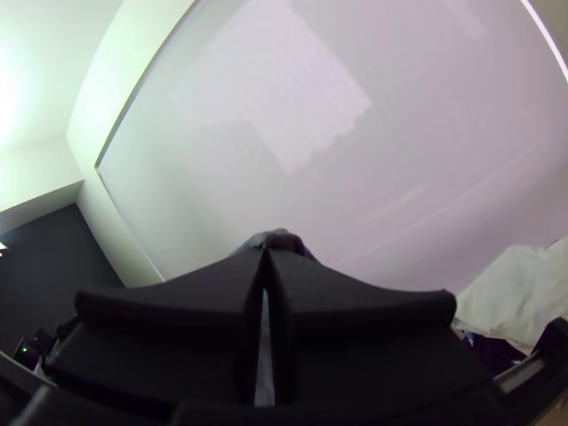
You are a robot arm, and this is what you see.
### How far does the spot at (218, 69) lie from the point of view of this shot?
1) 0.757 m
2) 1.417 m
1) 0.757 m

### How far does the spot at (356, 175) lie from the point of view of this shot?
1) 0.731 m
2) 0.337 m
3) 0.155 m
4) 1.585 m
1) 0.731 m

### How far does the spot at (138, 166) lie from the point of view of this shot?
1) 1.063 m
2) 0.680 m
1) 1.063 m

